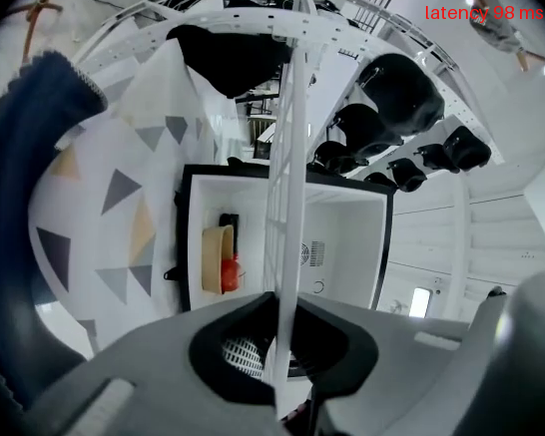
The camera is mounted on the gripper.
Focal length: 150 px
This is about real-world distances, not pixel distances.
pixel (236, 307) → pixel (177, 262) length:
23.9 cm.
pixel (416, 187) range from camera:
61.6 cm.
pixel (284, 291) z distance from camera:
8.2 cm.
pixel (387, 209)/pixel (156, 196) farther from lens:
Pixel (387, 209).
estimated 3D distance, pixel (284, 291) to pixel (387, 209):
33.8 cm.
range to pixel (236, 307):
7.8 cm.
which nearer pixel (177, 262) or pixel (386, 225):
Pixel (177, 262).
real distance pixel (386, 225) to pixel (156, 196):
44.8 cm.
